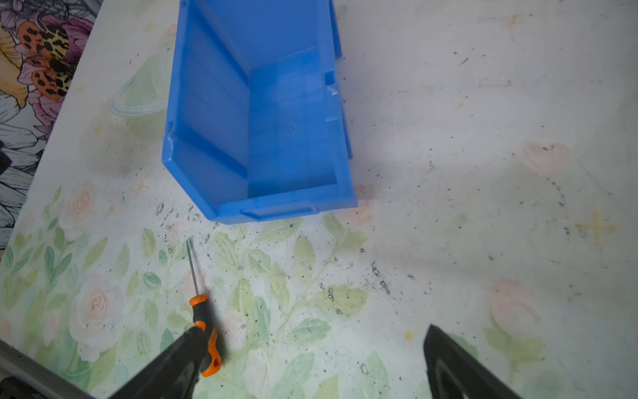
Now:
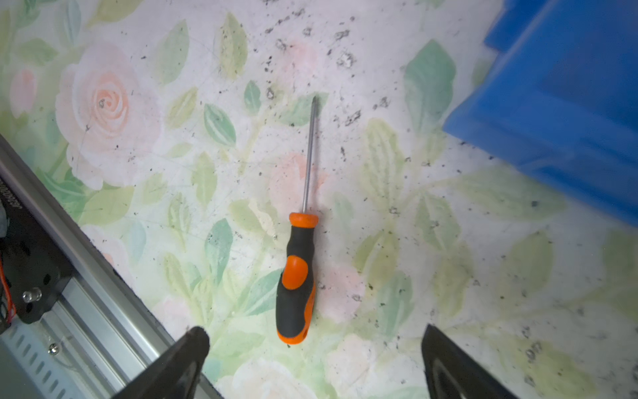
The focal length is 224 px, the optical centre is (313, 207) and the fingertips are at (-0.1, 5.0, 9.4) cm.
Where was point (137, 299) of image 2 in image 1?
out of view
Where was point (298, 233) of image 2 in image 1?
[195, 308]
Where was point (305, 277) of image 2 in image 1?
[204, 329]
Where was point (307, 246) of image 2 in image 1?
[203, 313]
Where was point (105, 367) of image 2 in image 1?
out of view
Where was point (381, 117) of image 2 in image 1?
[218, 230]
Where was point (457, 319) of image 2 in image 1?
[291, 302]
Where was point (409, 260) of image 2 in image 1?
[257, 287]
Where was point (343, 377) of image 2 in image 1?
[257, 384]
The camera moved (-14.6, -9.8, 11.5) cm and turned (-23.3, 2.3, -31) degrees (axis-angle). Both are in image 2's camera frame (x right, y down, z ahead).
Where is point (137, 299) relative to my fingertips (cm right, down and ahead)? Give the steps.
In image 1: out of view, so can't triangulate
Estimated depth ≈ 19.2 cm
Right of the camera ≈ -15.2 cm
Down from the camera ≈ 7.4 cm
From the fingertips = (right, down, depth) - fingertips = (-15.2, 7.4, 19.2) - (-0.1, 5.0, 9.4) = (-15.1, 2.4, 9.8) cm
Between the fingers? no
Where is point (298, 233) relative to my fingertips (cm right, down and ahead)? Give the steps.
In image 1: (195, 308)
Lens distortion: small
Without the rotation = (195, 308) rotated by (23.3, -2.3, 31) degrees = (177, 142)
Disparity in x = 177 - 298 = -121 px
Pixels from centre = 177 - 313 = -136 px
Depth = (focal length * move right - pixels from centre * move ahead) / disparity = (224 * (-14.6) - (-136) * 11.5) / (-121) = (-3270.4 - (-1564)) / (-121) = -1706.4 / (-121) = 14.1 cm
Right of the camera = (x - centre x) * depth / focal length = (298 - 313) * 14.1 / 224 = -0.9 cm
Down from the camera = (y - centre y) * depth / focal length = (233 - 207) * 14.1 / 224 = 1.6 cm
From the fingertips = (right, down, depth) - fingertips = (-0.9, 1.6, 14.1) - (-0.1, 5.0, 9.4) = (-0.8, -3.4, 4.7) cm
Between the fingers? no
